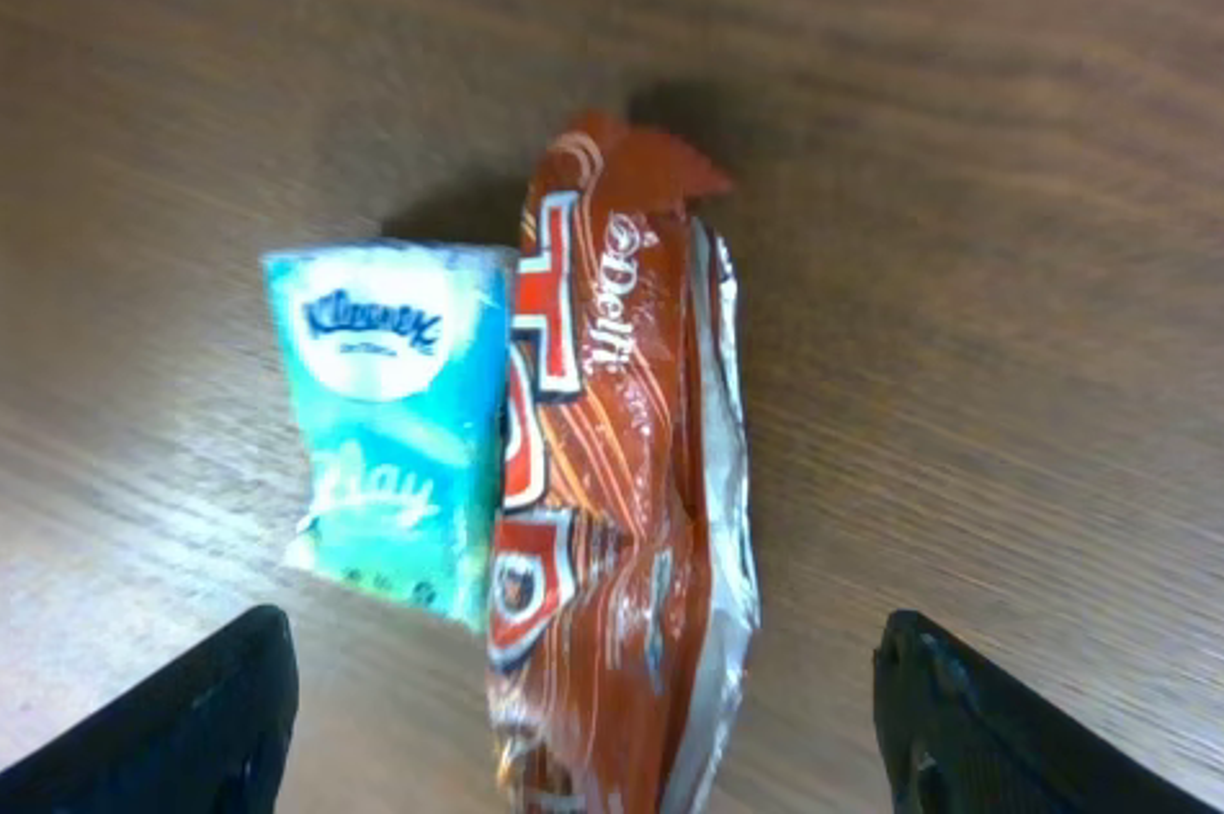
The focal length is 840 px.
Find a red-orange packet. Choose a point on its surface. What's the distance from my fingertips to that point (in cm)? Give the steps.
Where the fingertips would meet: at (578, 654), depth ≈ 9.5 cm
Red-orange packet: at (624, 593), depth ≈ 14.7 cm
Ahead = object depth - fingertip depth = 14.7 - 9.5 = 5.2 cm
Right of the fingertips ≈ 0.8 cm
Down from the fingertips ≈ 0.8 cm
Straight-line distance = sqrt(ahead^2 + right^2 + down^2) = sqrt(5.2^2 + 0.8^2 + 0.8^2) = 5.3 cm
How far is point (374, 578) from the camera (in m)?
0.167
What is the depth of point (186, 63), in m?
0.203
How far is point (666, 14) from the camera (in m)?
0.159
